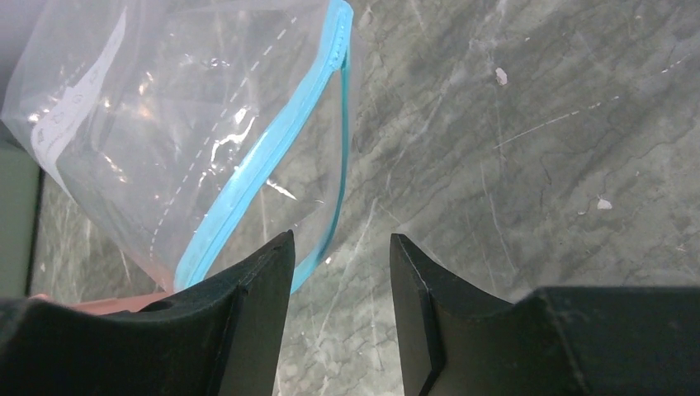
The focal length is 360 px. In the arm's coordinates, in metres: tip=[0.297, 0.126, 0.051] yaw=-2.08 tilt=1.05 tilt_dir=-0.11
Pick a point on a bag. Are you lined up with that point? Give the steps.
Bag: at (178, 111)
Going straight down, the gripper lands at: (392, 236)
Gap right in the picture ≈ -0.172 m
Gap up in the picture ≈ 0.089 m
Picture right, in the arm's axes = (cos(yaw), sin(yaw)) = (cos(-2.08), sin(-2.08)) = (-0.487, -0.873)
Picture up, in the arm's axes = (-sin(yaw), cos(yaw)) = (0.873, -0.487)
Move = gap right * picture right + gap up * picture up = -0.172 * (-0.487, -0.873) + 0.089 * (0.873, -0.487) = (0.161, 0.107) m
Goal = tip + move = (0.297, 0.126) + (0.161, 0.107) = (0.458, 0.233) m
Length of the move = sqrt(0.161^2 + 0.107^2) = 0.193 m
Lined up (within 0.02 m)? 0.193 >= 0.02, so no
